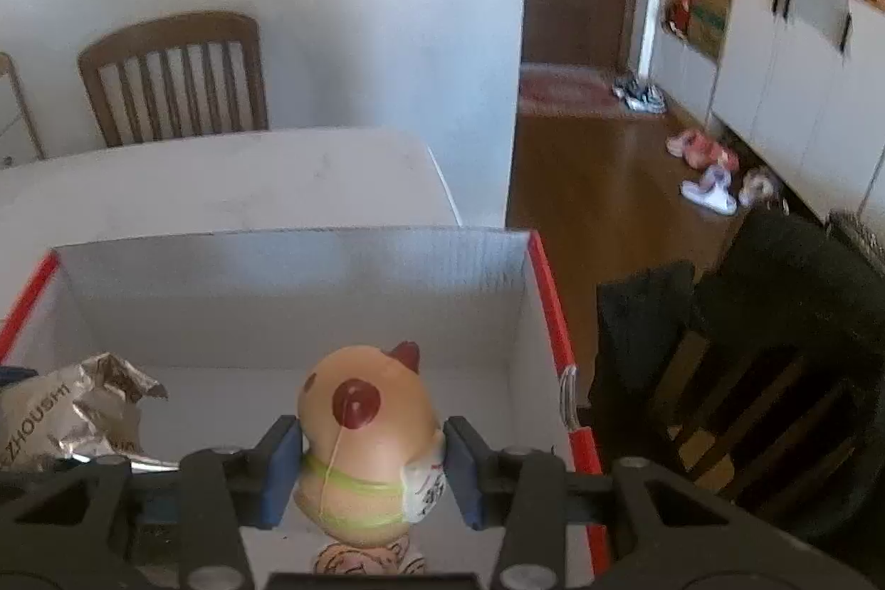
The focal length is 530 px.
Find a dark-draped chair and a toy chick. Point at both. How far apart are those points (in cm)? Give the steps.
Dark-draped chair: at (777, 387), depth ~ 43.4 cm
Toy chick: at (365, 415), depth ~ 12.4 cm
Difference across the image ~ 42.6 cm
Depth difference = 43.4 - 12.4 = 31.0 cm
Straight-line distance = sqrt(difference across the image**2 + depth difference**2) = sqrt(42.6**2 + 31.0**2) = 52.7 cm
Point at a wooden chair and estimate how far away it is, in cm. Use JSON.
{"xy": [180, 74], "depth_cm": 113.1}
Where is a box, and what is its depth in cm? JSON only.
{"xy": [280, 302], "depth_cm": 30.0}
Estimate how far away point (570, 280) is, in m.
1.50
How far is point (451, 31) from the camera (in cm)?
110.1
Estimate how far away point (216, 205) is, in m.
0.49
